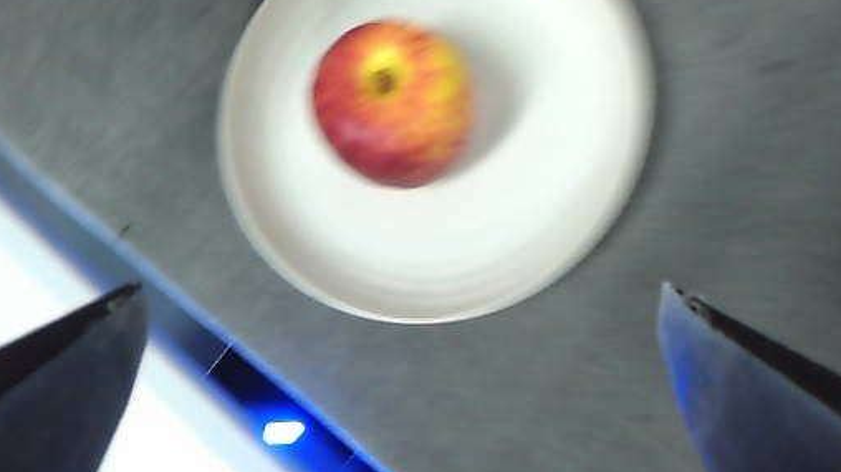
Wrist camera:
Moving straight along its axis, the tool tip reaches the level of the apple after 174 mm.
In the photo, the apple is found to the left of the gripper.
